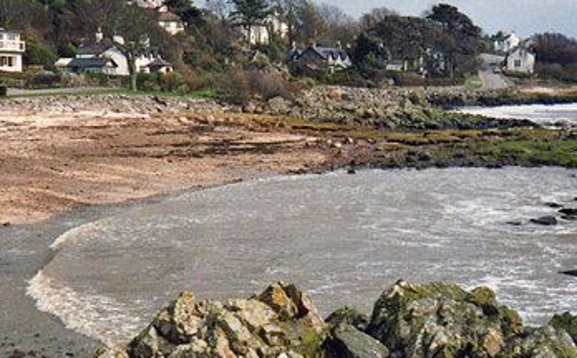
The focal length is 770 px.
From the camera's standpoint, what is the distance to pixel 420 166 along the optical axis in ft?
118

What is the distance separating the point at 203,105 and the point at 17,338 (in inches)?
1888

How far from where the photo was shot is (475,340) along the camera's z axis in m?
10.6

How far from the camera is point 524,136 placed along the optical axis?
48.6m

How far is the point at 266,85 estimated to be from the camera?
214 ft

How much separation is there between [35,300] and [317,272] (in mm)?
6060

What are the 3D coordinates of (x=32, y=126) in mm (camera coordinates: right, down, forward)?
(-13221, -2706, 38440)

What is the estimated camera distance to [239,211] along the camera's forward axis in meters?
23.5

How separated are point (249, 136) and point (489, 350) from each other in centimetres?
3403

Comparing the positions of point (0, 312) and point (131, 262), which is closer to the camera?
point (0, 312)

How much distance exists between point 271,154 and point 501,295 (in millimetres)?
22628

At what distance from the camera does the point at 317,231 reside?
21.0 metres

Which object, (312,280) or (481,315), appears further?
(312,280)

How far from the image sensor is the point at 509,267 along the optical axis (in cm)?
1779

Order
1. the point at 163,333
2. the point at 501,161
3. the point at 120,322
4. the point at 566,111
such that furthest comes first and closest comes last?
the point at 566,111
the point at 501,161
the point at 120,322
the point at 163,333

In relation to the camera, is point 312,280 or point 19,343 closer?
point 19,343

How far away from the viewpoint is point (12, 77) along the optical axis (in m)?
62.2

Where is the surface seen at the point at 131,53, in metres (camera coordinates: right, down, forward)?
(-13.64, -10.92, 65.68)

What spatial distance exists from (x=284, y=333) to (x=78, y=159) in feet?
73.2

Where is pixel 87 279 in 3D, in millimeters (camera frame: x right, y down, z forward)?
(-4110, 2052, 15304)

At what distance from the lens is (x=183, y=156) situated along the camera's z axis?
112ft

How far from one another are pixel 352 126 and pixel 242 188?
25.2 metres

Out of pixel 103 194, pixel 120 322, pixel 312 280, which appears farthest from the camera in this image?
pixel 103 194
